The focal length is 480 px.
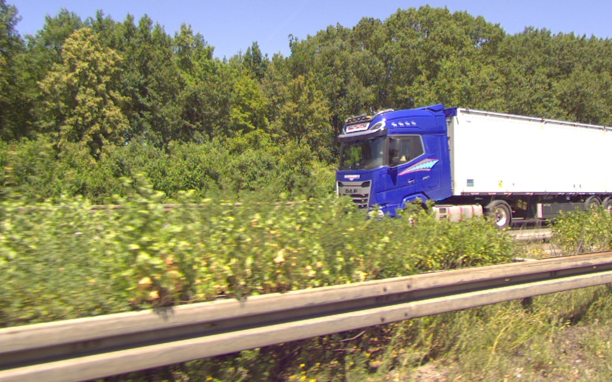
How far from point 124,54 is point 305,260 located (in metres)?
40.1

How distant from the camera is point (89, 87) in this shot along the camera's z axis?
34.4m

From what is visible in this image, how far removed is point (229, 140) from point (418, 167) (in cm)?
2664

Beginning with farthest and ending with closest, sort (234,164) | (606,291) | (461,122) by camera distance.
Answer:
(234,164) → (461,122) → (606,291)

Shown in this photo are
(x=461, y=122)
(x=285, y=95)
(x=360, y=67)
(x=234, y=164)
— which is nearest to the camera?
(x=461, y=122)

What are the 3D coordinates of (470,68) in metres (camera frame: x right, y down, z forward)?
(15.00, -10.75, 43.54)

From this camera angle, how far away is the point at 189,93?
3953 cm

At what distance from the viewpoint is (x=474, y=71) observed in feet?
150

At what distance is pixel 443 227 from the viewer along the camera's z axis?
16.3ft

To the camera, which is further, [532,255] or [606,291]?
[606,291]

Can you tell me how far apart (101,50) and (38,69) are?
799 centimetres

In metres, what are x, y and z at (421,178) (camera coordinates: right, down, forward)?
(3.60, -0.40, 15.08)

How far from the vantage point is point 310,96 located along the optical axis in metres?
46.4

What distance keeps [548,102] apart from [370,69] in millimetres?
22452

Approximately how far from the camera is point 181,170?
24381 millimetres

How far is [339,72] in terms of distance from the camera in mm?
51034

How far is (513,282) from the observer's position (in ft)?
13.7

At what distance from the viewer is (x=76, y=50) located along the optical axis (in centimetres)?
3506

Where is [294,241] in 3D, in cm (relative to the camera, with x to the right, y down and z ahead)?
(-7, 29, 299)

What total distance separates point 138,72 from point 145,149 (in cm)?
1759

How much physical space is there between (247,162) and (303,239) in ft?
78.0

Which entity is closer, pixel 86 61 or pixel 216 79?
pixel 86 61

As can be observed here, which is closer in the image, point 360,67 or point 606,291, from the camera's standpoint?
point 606,291
